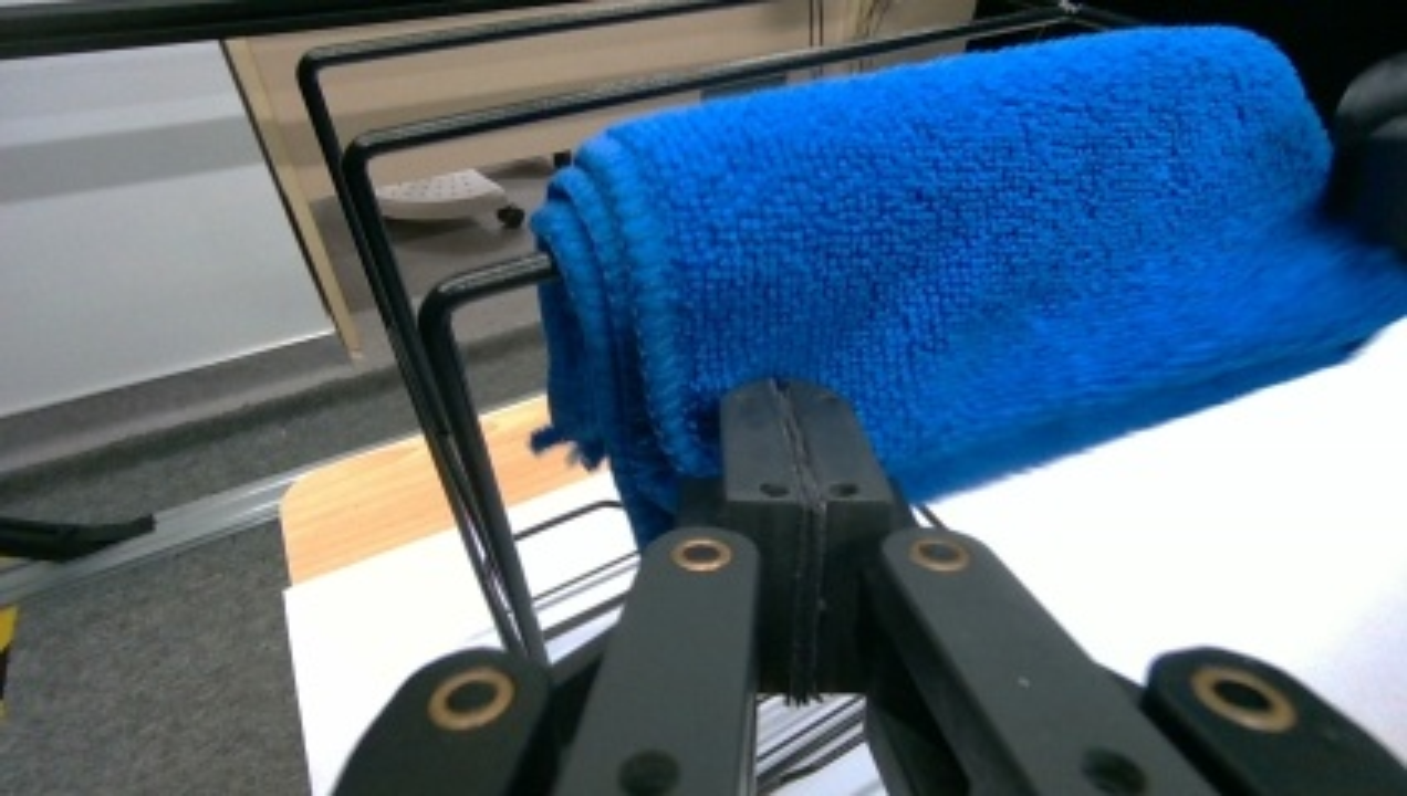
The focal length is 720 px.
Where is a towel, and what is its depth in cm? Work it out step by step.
Pixel: (1003, 240)
Edges: (918, 67), (992, 478)
Span in the image = √((992 − 918)² + (478 − 67)²) = 418 px
Actual span ≈ 6.6 cm
Depth = focal length × actual span ÷ span in the image = 720 × 6.6 ÷ 418 = 11.4 cm
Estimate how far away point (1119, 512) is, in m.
0.409
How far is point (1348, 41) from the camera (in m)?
1.123
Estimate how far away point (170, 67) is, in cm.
96.0
